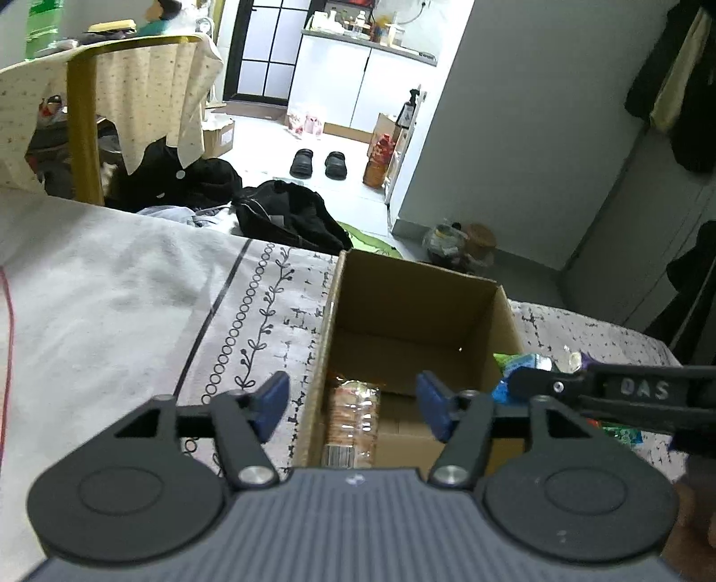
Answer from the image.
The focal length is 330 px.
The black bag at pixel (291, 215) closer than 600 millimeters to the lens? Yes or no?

No

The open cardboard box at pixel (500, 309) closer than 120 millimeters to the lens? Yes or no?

No

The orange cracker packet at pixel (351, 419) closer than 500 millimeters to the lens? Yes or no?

Yes

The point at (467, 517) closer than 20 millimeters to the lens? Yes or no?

No

